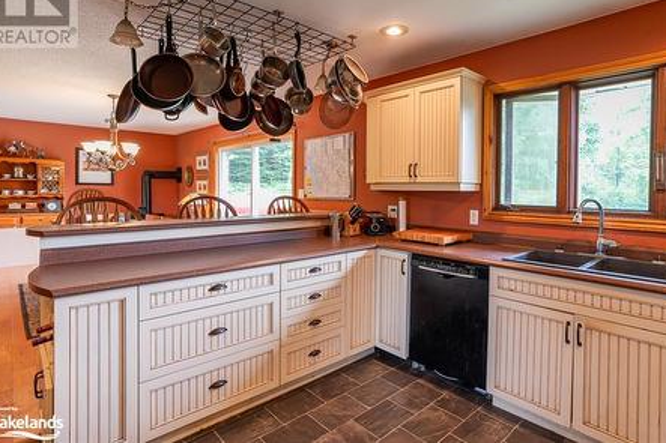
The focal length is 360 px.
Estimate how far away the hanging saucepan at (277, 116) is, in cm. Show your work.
Edge pixels: (274, 95), (274, 137)
Actual size: about 29.9 cm
Size in pixels = 137 - 95 = 42 px
Distance from the camera = focal length * actual size / size in pixels = 360 * 29.9 / 42 = 256.3 cm
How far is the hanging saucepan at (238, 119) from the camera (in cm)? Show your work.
Edge pixels: (218, 113), (255, 113)
Actual size: about 24.5 cm
Size in pixels = 255 - 218 = 37 px
Distance from the camera = focal length * actual size / size in pixels = 360 * 24.5 / 37 = 238.4 cm
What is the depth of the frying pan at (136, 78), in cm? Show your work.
Edge pixels: (158, 40), (178, 104)
Actual size: about 34.8 cm
Size in pixels = sqrt((178 - 158)^2 + (104 - 40)^2) = 67 px
Distance from the camera = focal length * actual size / size in pixels = 360 * 34.8 / 67 = 187.0 cm
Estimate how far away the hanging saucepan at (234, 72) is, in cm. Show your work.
Edge pixels: (234, 37), (231, 99)
Actual size: about 36.9 cm
Size in pixels = sqrt((234 - 231)^2 + (99 - 37)^2) = 62 px
Distance from the camera = focal length * actual size / size in pixels = 360 * 36.9 / 62 = 214.3 cm
